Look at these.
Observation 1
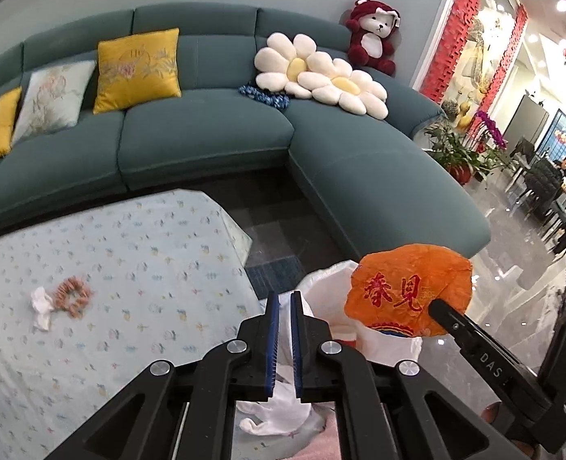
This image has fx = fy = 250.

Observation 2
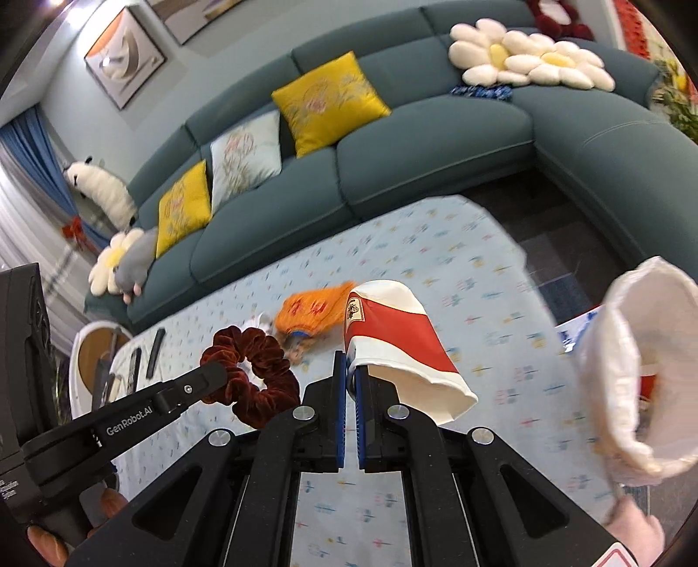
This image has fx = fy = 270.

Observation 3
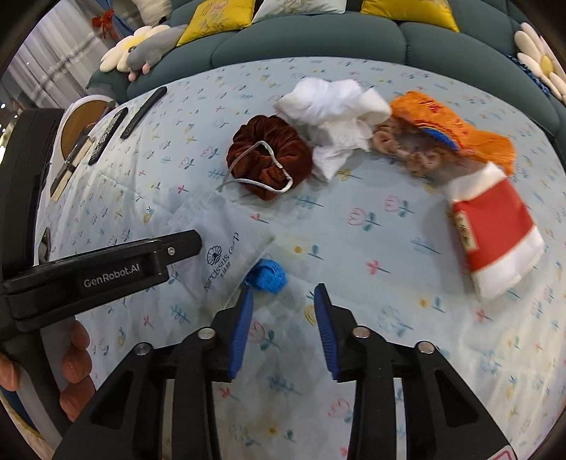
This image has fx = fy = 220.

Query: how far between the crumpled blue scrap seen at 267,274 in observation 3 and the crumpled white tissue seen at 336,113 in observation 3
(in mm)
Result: Close to 131 mm.
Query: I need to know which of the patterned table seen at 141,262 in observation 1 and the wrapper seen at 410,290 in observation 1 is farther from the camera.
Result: The patterned table sits farther back.
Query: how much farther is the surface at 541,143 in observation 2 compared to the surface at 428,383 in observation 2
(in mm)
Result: About 470 mm.
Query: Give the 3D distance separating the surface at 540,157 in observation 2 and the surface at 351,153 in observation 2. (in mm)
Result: Straight line: 653 mm.
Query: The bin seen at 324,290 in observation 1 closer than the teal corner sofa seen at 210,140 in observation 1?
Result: yes
